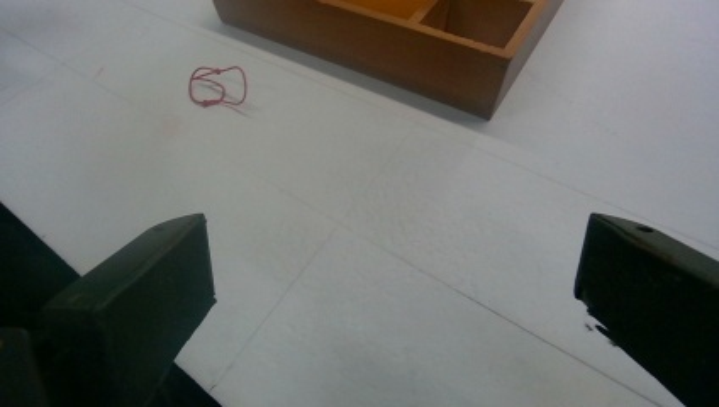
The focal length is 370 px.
Please report the distance between the lens and the spot at pixel (317, 239).
1) 21.7 cm 2) 10.5 cm 3) 15.1 cm 4) 7.3 cm
1
depth from camera for the spot at pixel (455, 333)
1) 4.9 cm 2) 9.5 cm 3) 18.3 cm
3
Compute the depth of the spot at pixel (341, 340) in camera coordinates.
1) 18.7 cm 2) 31.3 cm
1
depth of the spot at pixel (222, 141)
1) 26.3 cm 2) 12.4 cm
1
